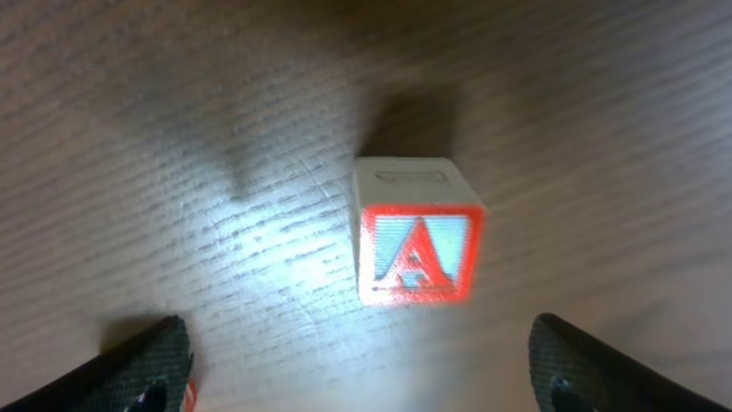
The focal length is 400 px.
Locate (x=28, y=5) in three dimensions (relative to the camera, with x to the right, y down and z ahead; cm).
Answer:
(-8.0, -4.8, 9.0)

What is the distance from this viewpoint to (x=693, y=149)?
0.125 metres

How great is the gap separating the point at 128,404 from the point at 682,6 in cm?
16.0

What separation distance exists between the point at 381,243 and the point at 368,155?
0.032m

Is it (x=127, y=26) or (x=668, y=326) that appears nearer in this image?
(x=127, y=26)

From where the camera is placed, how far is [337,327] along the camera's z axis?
147mm

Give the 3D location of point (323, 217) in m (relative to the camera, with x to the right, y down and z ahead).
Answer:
(-0.013, 0.004, 0.125)

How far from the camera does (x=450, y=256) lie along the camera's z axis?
3.86 inches

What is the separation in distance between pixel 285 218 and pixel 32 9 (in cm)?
8.2

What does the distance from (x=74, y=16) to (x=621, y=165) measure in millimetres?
158

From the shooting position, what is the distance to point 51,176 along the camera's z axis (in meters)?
0.110

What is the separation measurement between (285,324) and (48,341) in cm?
8.6

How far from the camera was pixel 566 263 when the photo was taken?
142mm

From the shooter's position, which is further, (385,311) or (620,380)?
(385,311)

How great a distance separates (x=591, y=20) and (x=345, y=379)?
0.148 meters

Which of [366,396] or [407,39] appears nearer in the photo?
[407,39]

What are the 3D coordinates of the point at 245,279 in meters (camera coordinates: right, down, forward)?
(-0.041, 0.025, 0.133)

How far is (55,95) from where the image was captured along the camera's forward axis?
0.100 metres

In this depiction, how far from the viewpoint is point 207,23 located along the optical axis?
3.77 inches

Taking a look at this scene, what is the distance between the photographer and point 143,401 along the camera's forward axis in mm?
83

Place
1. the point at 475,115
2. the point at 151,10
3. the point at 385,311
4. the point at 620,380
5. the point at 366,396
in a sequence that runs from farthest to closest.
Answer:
the point at 366,396 > the point at 385,311 > the point at 475,115 > the point at 151,10 > the point at 620,380

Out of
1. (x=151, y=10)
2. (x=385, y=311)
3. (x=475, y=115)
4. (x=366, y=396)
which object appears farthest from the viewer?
(x=366, y=396)

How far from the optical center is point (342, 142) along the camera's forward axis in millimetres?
114
